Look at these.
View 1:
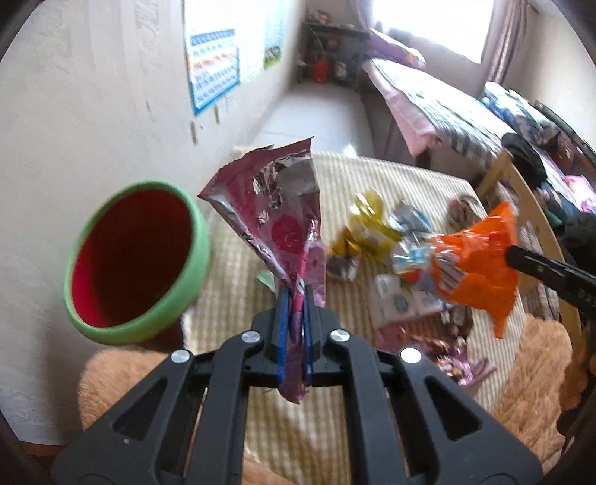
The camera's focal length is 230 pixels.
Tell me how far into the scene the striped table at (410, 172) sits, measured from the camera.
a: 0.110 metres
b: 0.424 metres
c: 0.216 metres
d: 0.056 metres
b
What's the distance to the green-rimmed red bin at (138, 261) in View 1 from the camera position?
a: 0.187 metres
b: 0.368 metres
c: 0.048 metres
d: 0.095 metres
b
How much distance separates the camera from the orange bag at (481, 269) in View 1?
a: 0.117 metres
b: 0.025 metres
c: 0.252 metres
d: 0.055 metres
a
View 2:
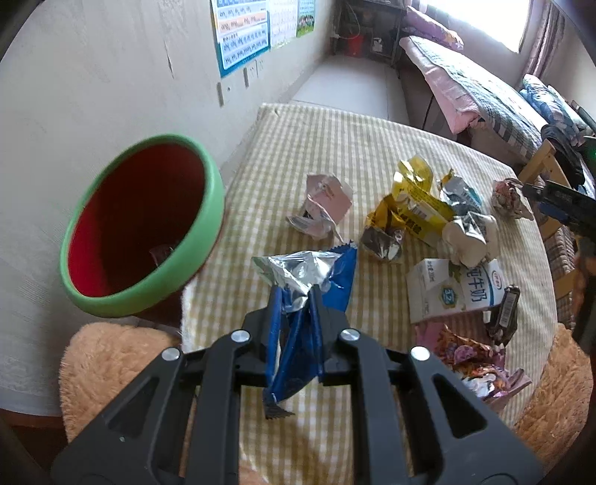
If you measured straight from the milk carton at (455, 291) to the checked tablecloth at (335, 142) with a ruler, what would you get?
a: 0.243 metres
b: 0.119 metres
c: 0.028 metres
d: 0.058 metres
a
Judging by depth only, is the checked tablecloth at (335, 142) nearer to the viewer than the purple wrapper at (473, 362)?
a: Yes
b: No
b
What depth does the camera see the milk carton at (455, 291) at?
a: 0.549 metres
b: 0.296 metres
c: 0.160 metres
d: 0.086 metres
c
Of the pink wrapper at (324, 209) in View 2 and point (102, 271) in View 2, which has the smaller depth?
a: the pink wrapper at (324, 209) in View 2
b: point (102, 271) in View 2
a
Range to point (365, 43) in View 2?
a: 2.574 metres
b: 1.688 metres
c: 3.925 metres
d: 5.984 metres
b
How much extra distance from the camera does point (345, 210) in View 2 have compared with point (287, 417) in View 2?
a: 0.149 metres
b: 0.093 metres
b
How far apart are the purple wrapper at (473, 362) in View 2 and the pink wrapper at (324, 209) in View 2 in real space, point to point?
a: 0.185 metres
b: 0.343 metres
a
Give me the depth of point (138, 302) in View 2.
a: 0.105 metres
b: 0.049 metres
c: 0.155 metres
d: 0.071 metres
c
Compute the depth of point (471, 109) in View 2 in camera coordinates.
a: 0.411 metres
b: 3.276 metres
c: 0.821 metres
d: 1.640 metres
a
